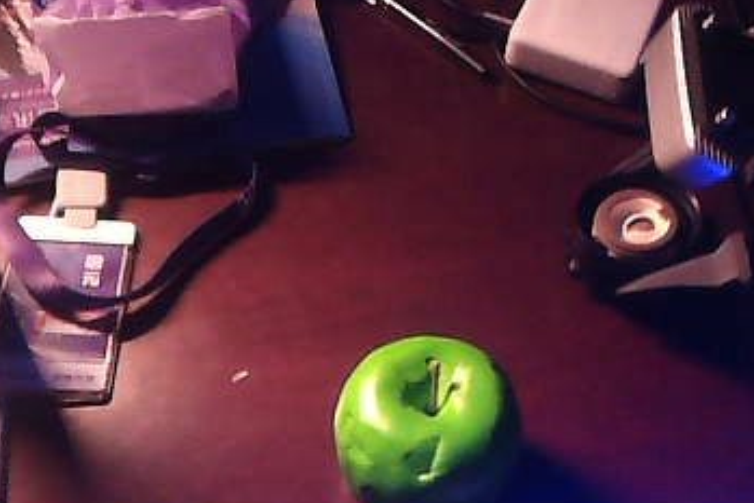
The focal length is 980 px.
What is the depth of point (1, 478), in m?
0.447
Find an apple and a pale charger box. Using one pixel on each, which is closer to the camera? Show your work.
Apple: pixel (426, 417), depth ≈ 39.9 cm
Pale charger box: pixel (580, 29), depth ≈ 58.8 cm
Compare the depths: 39.9 < 58.8
Closer to the camera: apple
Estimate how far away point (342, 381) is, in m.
0.483
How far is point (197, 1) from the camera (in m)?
0.525
